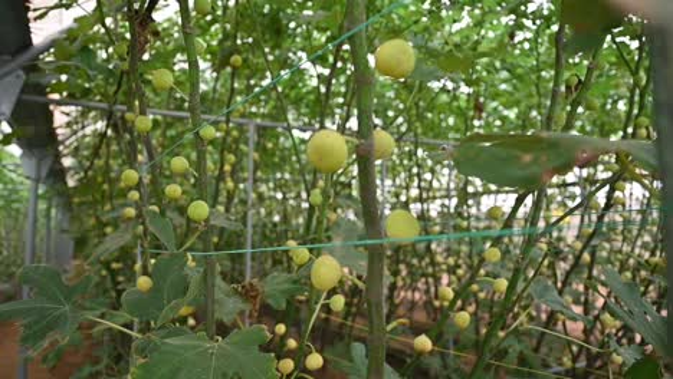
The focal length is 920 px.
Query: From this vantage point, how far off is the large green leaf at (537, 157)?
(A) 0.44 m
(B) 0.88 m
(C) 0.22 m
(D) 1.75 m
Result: B
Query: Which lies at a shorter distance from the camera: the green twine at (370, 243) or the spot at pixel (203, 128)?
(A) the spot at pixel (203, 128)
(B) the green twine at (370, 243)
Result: B
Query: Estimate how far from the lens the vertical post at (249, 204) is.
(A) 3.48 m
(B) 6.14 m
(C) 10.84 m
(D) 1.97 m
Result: A
